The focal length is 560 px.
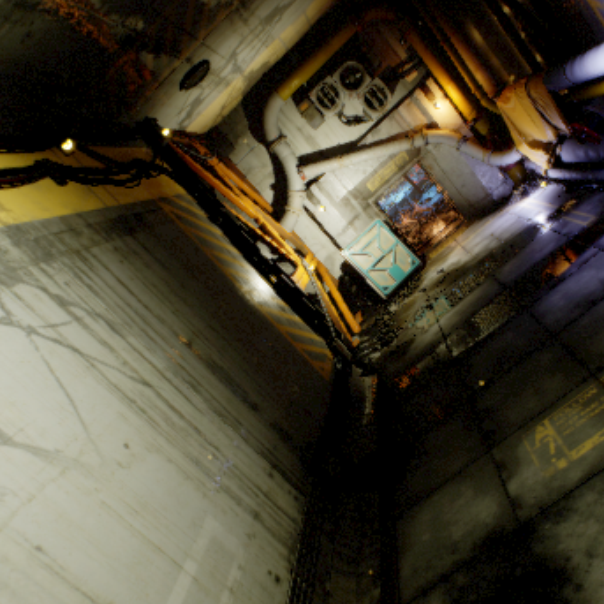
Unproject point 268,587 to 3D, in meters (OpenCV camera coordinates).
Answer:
(-0.29, 2.71, 5.21)

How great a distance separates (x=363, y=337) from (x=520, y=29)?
8.82 metres

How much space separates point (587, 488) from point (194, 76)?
11226 millimetres

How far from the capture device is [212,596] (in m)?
4.63

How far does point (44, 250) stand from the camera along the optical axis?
6.51 meters

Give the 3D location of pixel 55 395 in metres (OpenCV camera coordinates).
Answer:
(-2.02, 0.81, 5.03)

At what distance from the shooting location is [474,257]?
545 inches

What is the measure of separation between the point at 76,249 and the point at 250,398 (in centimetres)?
276

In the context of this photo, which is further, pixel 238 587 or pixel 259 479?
pixel 259 479

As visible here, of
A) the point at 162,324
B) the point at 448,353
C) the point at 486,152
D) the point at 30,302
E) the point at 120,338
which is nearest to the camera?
the point at 30,302

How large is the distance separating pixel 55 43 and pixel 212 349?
4382 mm

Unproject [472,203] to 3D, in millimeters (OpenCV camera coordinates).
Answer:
(5403, -3027, 17276)

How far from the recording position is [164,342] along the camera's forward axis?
277 inches

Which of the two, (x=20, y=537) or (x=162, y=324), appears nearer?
(x=20, y=537)

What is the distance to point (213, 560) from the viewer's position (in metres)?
4.95

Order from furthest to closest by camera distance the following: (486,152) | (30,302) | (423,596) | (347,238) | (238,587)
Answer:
1. (347,238)
2. (486,152)
3. (30,302)
4. (423,596)
5. (238,587)

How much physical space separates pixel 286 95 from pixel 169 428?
42.7 feet

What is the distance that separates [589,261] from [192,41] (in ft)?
26.8

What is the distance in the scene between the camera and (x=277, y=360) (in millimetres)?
9423

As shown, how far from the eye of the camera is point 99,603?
12.7ft

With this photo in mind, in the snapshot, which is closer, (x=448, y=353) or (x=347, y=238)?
(x=448, y=353)

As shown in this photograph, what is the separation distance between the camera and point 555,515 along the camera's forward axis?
4756 millimetres

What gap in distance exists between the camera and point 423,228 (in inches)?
851
